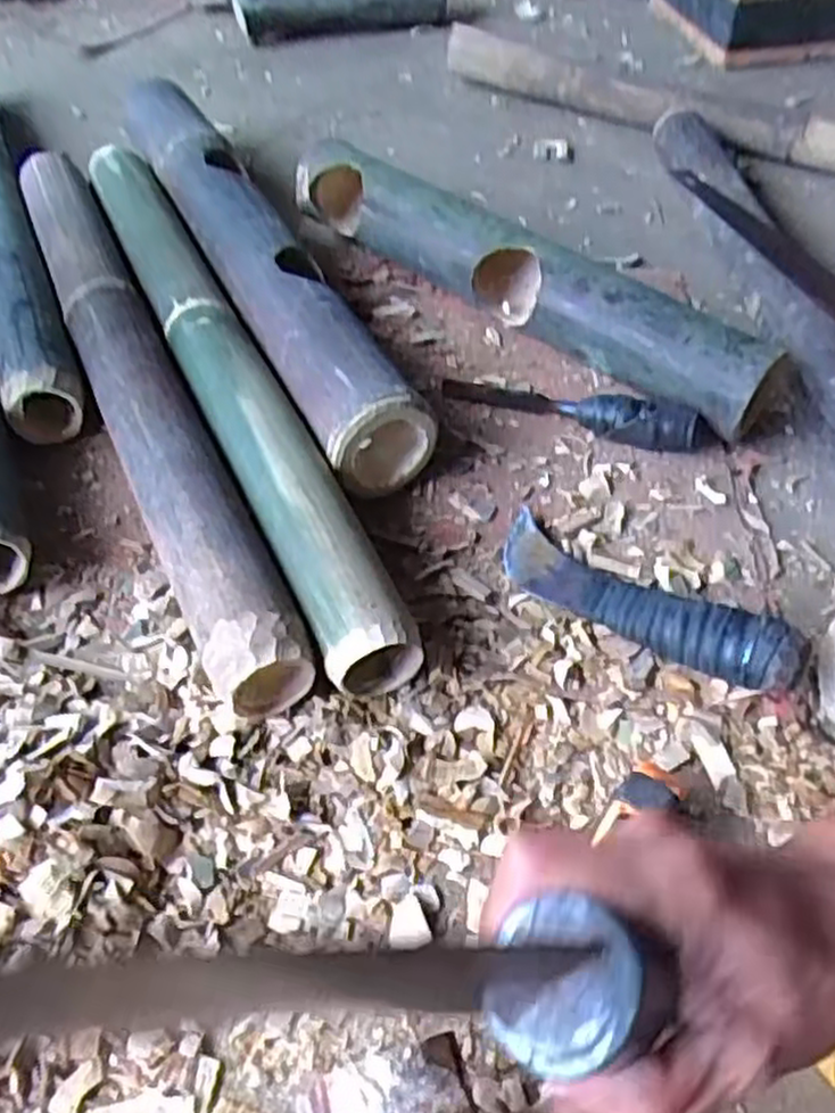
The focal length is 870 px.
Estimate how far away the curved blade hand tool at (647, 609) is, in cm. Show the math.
Edge pixels: (505, 544), (801, 675)
Actual size across the view: about 21.0 cm
Apparent size = sqrt((801 - 505)^2 + (675 - 544)^2) = 324 px
Depth = focal length * actual size / apparent size = 870 * 21.0 / 324 = 56.4 cm
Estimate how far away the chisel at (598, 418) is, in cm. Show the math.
Edge pixels: (442, 392), (717, 435)
Actual size across the view: about 21.8 cm
Apparent size = sqrt((717 - 442)^2 + (435 - 392)^2) = 278 px
Depth = focal length * actual size / apparent size = 870 * 21.8 / 278 = 68.2 cm
